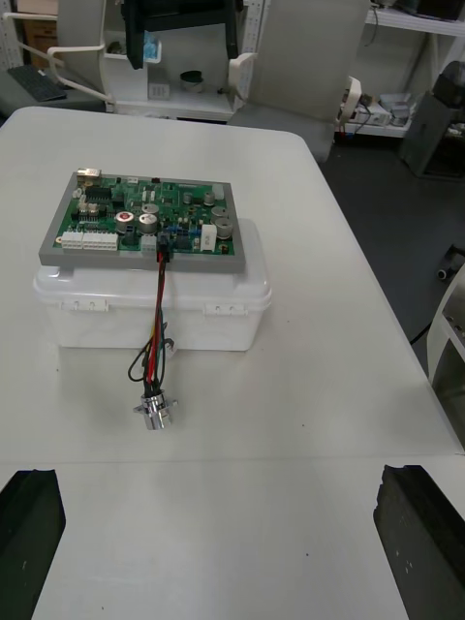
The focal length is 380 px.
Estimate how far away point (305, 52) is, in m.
1.596
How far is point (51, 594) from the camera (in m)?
0.294
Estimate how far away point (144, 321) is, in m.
0.428
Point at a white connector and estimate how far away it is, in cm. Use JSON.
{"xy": [68, 239], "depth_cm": 36.1}
